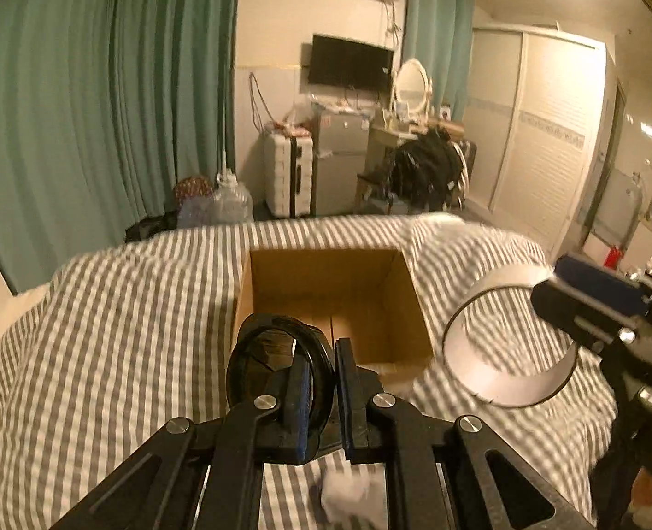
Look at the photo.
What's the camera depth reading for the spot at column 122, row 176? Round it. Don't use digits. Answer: one hundred sixty-five centimetres
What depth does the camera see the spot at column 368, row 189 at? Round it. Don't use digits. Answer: one hundred sixty-eight centimetres
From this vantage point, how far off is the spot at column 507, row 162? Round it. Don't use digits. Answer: two hundred fifteen centimetres
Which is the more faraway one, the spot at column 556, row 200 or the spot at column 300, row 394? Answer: the spot at column 556, row 200
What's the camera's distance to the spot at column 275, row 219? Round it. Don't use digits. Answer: two hundred four centimetres
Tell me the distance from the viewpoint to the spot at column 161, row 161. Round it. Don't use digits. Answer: one hundred eighty-six centimetres
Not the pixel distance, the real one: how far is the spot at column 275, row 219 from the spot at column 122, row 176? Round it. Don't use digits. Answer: one hundred twenty-six centimetres
